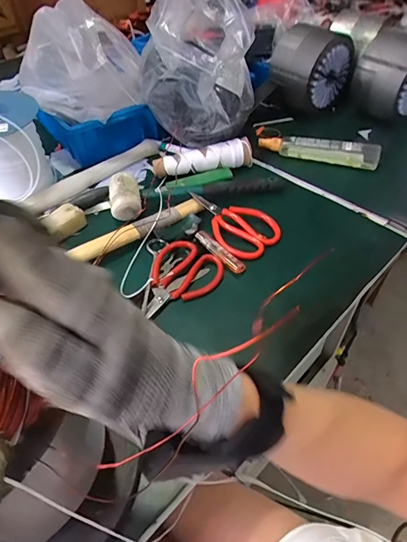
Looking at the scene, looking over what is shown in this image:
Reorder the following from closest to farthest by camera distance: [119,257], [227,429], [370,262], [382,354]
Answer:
[227,429] < [370,262] < [119,257] < [382,354]

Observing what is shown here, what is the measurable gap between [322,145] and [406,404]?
0.902 m

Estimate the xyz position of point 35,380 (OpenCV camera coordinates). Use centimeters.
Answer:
(-7.1, 4.6, 15.9)

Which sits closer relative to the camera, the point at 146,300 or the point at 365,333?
the point at 146,300

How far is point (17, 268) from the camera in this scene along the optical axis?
160 millimetres

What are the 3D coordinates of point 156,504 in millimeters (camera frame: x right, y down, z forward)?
(-42, 211, 340)

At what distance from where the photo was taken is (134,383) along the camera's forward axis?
170mm

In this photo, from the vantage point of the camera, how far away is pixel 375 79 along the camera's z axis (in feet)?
2.371

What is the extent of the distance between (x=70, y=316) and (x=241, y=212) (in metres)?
0.448

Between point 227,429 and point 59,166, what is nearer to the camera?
point 227,429

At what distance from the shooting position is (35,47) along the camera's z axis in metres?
0.589

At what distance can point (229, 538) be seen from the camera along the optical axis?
19.18 inches

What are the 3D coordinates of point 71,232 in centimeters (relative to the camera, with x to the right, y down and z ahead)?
(-20.1, -5.8, 57.6)

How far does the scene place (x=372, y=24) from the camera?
775 mm

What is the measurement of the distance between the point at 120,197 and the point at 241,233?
0.626 feet

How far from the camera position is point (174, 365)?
187mm

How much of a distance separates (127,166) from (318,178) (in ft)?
1.162

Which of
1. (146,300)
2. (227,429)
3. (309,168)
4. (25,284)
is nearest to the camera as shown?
(25,284)

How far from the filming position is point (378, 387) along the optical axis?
1189 mm

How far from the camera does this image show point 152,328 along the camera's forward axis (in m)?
0.189

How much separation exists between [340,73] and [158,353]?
30.50 inches

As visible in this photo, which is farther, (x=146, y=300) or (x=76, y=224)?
(x=76, y=224)

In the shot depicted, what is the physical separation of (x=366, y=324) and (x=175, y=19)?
3.901ft
